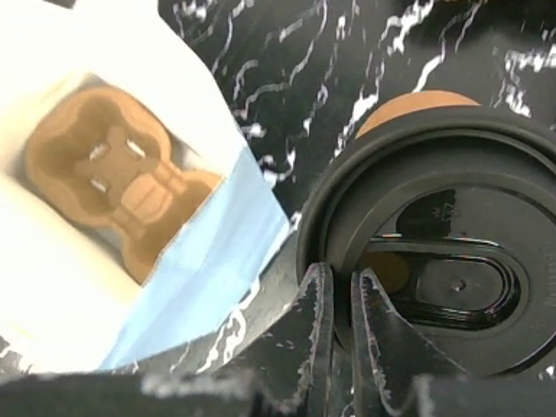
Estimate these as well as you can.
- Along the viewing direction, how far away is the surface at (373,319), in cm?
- Depth: 10.3 cm.
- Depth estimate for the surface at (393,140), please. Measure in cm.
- Depth: 14.0 cm.
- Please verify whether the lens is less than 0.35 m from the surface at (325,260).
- yep
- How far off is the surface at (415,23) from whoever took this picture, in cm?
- 52.0 cm from the camera.
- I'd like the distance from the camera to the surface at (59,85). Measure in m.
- Estimated at 0.485 m.
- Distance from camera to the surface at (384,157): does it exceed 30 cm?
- nope
